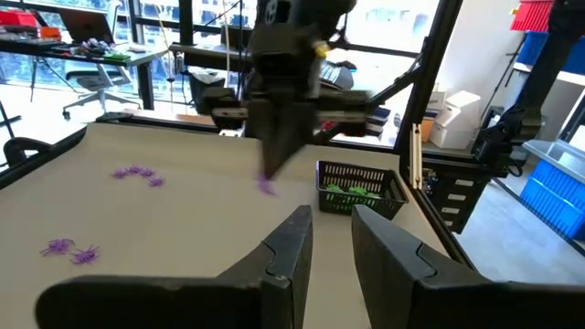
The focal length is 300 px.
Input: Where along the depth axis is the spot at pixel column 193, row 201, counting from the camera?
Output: 50.3cm.
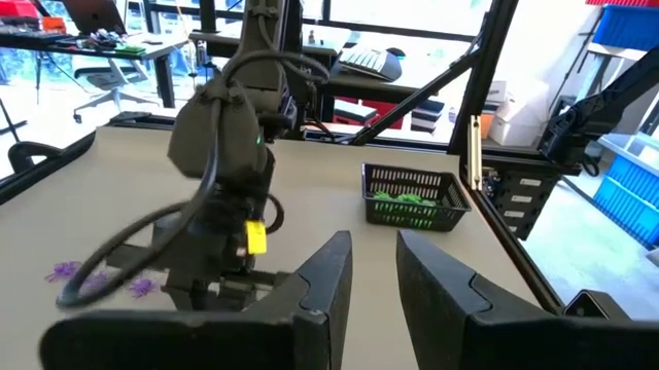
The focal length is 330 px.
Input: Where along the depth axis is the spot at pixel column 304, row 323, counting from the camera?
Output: 4.3cm.
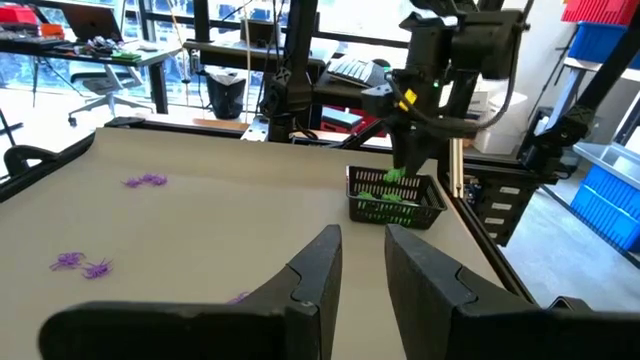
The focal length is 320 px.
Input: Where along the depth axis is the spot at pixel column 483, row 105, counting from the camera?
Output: 297.7cm.
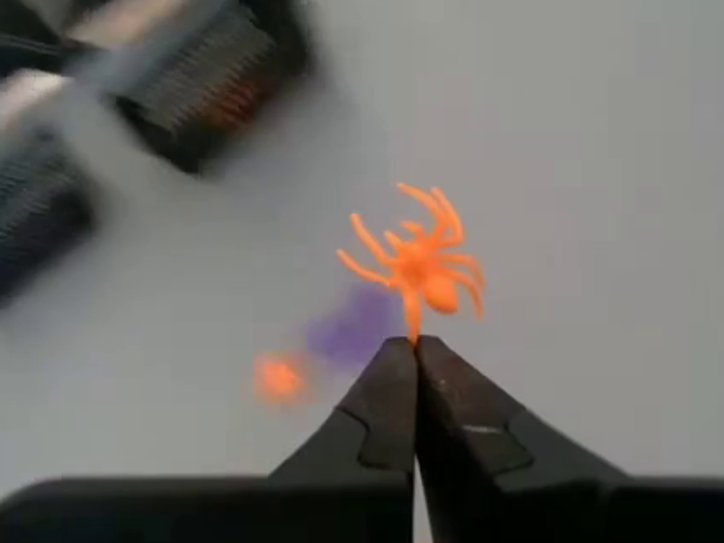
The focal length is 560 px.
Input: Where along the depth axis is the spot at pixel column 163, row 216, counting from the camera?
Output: 40.3cm.
